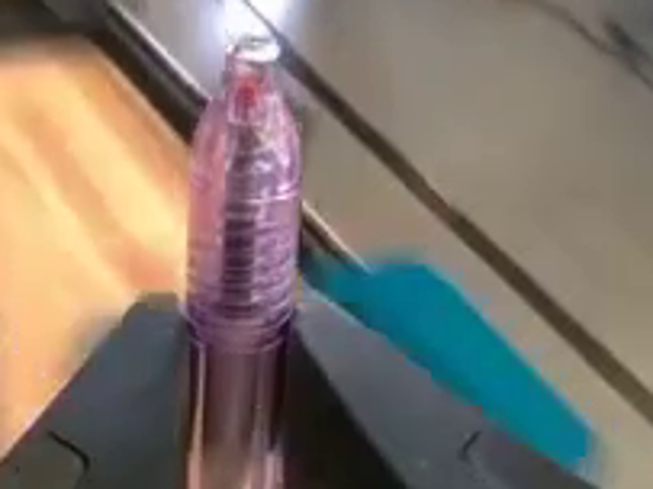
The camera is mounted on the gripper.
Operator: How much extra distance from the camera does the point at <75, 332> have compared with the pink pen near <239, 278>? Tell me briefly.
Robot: By about 37.8 cm.
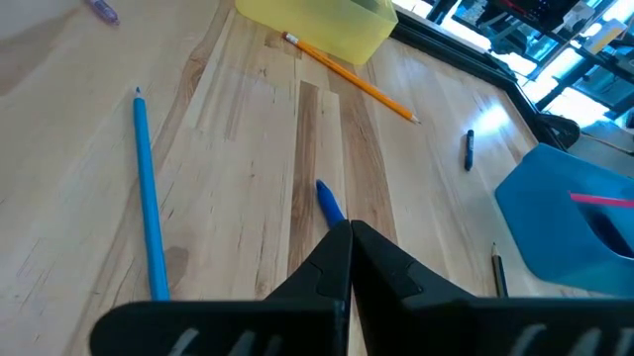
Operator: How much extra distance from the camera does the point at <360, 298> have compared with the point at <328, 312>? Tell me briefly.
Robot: By about 5.4 cm.
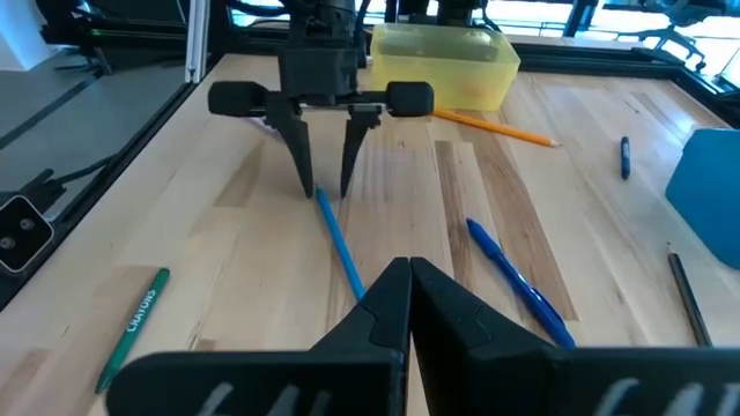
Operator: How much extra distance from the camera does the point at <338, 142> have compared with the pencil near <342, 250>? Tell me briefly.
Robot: By about 12.0 cm.
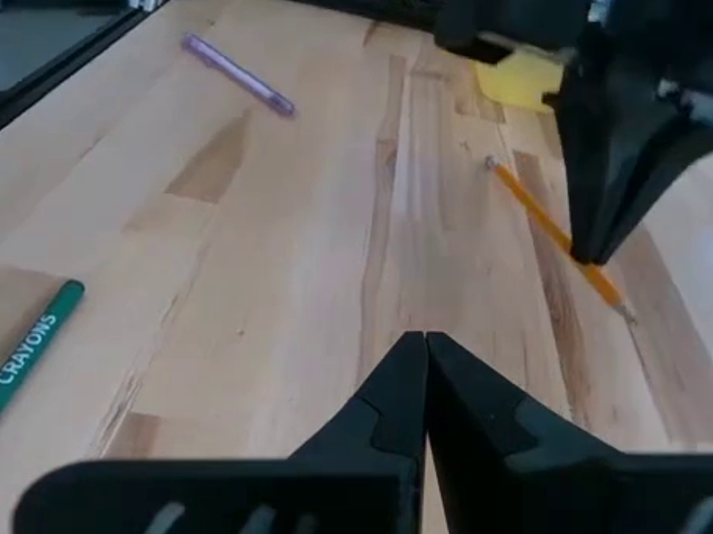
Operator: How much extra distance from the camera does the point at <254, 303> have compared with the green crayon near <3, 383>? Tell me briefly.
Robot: By about 5.1 cm.
